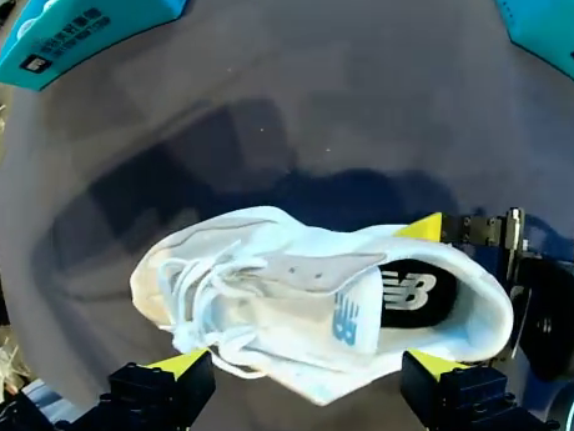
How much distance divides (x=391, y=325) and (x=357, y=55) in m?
0.243

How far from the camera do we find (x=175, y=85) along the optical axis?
0.244m

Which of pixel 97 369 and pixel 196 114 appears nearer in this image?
pixel 196 114

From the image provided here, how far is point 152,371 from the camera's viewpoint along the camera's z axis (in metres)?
0.071

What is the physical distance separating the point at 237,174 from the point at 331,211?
0.090 m

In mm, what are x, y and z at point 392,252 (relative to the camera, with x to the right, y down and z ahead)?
(56, 19, 132)

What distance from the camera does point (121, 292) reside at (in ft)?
0.863

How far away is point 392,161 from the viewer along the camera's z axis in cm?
21.5

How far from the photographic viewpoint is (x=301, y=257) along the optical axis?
0.452ft

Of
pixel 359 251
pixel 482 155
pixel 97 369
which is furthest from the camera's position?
pixel 97 369

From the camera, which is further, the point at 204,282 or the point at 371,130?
the point at 371,130

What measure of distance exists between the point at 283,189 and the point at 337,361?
5.85 inches

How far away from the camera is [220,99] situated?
0.775ft

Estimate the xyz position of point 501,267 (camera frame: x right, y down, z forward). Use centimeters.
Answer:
(16.2, 3.4, 14.9)

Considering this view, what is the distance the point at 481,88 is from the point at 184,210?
328 millimetres

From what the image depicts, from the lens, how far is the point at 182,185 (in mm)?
244

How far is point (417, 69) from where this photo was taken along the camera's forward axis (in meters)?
0.207

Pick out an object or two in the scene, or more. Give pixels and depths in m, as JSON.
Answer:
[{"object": "tongue", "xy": [342, 312], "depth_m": 0.124}, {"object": "insole", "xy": [413, 294], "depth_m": 0.176}]
